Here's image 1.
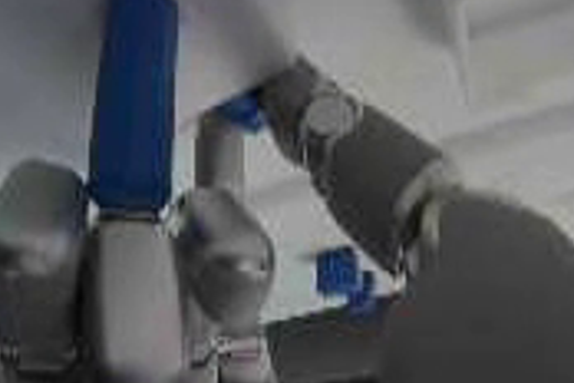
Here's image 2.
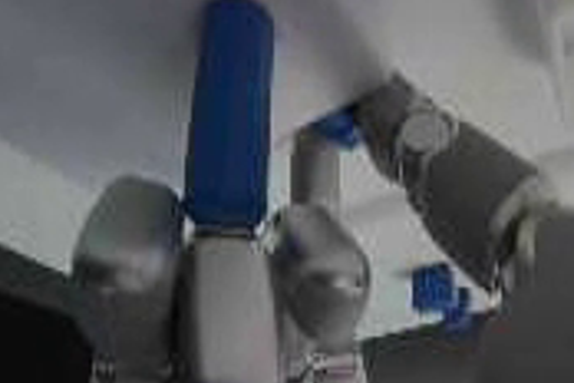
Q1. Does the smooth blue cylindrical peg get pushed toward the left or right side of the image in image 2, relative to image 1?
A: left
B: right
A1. B

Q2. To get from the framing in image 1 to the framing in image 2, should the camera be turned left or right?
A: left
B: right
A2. A

